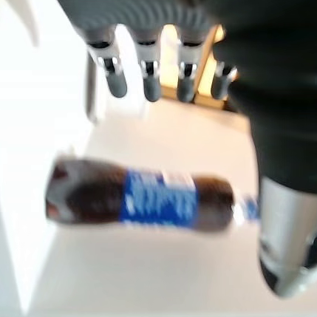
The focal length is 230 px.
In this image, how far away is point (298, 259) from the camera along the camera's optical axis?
84 mm

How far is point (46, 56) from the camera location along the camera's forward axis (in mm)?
186

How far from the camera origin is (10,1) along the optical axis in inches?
5.06

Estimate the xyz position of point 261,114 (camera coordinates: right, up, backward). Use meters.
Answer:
(0.028, 0.012, -0.063)

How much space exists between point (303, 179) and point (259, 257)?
0.172 ft

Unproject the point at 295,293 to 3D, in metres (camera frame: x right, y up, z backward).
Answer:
(0.061, -0.060, -0.097)

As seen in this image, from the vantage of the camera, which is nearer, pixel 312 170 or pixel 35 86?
pixel 312 170

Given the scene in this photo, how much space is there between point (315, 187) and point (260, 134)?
2.3 cm

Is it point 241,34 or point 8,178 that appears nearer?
point 241,34

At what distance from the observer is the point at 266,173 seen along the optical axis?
7.7 centimetres

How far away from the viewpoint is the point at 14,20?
0.441 feet

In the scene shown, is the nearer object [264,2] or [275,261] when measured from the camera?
[264,2]

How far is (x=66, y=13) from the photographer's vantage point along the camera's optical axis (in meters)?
0.092

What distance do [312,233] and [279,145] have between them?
0.036 metres

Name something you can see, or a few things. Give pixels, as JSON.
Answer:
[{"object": "bottle", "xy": [147, 203]}]

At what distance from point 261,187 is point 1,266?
0.191 metres

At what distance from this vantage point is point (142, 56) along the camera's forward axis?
0.152 metres

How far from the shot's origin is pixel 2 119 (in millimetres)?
137
